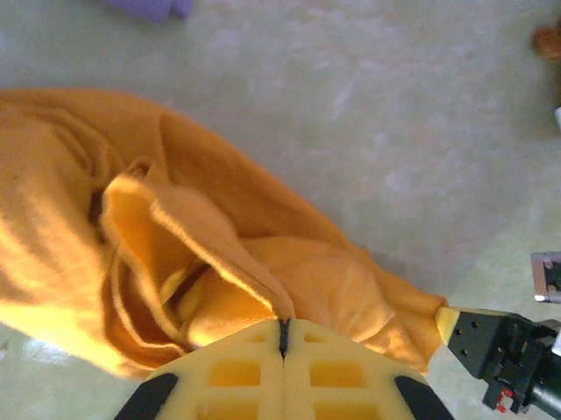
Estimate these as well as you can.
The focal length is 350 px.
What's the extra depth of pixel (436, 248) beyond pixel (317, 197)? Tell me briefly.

The extra depth of pixel (436, 248) over pixel (317, 197) is 6.1 cm.

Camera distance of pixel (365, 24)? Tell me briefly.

The distance from the camera to pixel (365, 24) is 32.7 cm.

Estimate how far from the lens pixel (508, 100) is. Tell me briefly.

From where the picture was taken, pixel (508, 100) is about 40.6 cm away.

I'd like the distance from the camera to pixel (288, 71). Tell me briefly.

The range from the camera to pixel (288, 71) is 30.5 cm.

